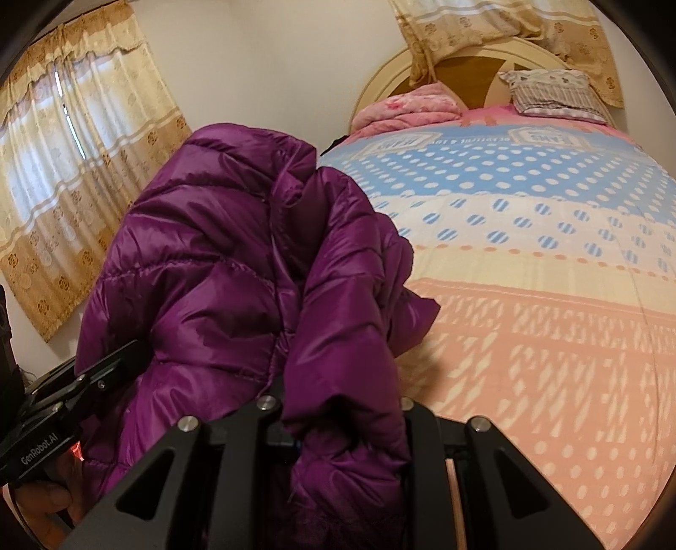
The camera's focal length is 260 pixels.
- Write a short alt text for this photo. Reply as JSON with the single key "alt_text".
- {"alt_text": "A gripper camera's view of a bedroom, with a bundled-up puffy item held up in front of a bed"}
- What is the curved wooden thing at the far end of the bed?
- a headboard
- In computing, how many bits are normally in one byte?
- eight
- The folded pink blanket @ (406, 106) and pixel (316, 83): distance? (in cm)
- About 104.6 cm.
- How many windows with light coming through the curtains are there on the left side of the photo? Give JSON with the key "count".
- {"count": 1}
